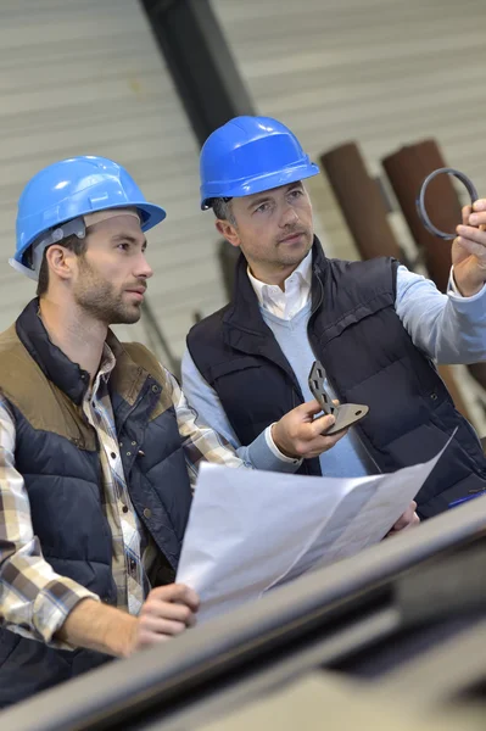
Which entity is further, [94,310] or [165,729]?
[94,310]

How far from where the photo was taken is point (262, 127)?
2486 millimetres

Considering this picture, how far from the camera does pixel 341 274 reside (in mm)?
2418

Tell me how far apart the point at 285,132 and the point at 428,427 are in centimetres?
90

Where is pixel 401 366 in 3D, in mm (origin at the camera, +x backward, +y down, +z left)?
(-2332, 2, -404)

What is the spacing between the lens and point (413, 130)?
604cm

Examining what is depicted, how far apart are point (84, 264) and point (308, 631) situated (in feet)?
3.90

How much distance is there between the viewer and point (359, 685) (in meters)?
0.92

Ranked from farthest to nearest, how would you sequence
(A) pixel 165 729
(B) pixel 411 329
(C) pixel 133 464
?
(B) pixel 411 329 > (C) pixel 133 464 > (A) pixel 165 729

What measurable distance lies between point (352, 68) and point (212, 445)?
4.37 meters

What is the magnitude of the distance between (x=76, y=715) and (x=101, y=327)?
1234 mm

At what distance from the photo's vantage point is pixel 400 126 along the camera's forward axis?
19.6 ft

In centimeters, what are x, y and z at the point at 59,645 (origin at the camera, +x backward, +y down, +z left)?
(-159, 49, 32)

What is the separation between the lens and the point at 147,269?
207 centimetres

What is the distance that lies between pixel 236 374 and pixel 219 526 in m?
1.20

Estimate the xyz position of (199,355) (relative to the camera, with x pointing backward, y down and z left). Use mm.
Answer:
(-2473, -28, 119)

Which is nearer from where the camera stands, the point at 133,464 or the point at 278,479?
the point at 278,479

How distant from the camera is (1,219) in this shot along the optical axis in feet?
15.7

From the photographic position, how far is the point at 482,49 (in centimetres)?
634

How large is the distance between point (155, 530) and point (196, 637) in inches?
36.8

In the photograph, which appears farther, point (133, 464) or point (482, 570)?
point (133, 464)

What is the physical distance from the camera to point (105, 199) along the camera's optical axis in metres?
2.04

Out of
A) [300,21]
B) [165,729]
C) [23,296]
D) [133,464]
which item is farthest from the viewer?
[300,21]
